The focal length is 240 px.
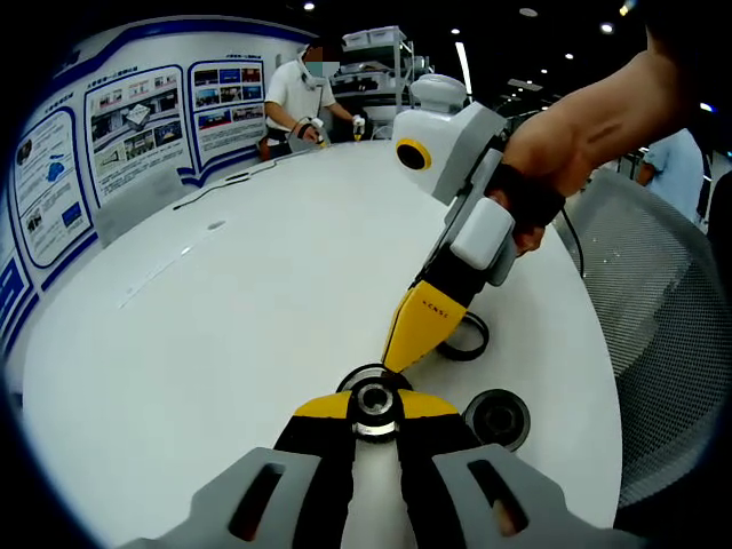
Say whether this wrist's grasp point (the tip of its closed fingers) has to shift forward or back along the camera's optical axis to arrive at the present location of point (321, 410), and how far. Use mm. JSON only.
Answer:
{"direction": "back", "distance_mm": 32}

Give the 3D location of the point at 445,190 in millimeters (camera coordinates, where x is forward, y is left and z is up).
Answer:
(159, -53, 64)

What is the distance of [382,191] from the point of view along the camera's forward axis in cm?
46.8

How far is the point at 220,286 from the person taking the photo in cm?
23.9

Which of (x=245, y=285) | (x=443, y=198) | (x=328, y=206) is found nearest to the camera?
(x=443, y=198)

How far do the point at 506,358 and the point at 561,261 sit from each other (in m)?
0.200

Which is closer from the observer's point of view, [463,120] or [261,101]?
[463,120]

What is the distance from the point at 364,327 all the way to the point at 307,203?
0.329 metres

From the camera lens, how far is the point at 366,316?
198 millimetres

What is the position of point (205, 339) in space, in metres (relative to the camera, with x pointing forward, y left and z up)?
(0.177, 0.149, -0.053)

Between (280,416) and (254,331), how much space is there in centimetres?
8.4

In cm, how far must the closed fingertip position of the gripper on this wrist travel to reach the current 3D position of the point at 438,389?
5.0

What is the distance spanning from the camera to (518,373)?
0.465 feet

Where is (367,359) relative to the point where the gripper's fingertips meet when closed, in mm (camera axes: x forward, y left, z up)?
(49, 6, 3)

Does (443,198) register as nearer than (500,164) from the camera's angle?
No

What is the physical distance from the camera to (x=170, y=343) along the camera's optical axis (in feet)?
0.557

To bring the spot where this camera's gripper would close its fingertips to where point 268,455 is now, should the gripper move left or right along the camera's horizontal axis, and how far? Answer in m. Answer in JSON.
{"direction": "left", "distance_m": 0.033}

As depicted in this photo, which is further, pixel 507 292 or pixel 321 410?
pixel 507 292

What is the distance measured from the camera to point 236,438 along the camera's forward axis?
112mm

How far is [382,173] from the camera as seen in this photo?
607mm

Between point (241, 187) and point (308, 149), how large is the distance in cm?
87.1

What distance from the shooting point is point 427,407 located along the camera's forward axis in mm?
87

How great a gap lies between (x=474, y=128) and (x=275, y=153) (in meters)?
1.577

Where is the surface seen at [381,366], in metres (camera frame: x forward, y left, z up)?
(0.139, -0.006, -0.052)

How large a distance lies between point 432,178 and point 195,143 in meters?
2.333

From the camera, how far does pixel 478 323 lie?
0.181 m

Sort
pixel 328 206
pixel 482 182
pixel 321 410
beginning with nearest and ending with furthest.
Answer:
pixel 321 410
pixel 482 182
pixel 328 206
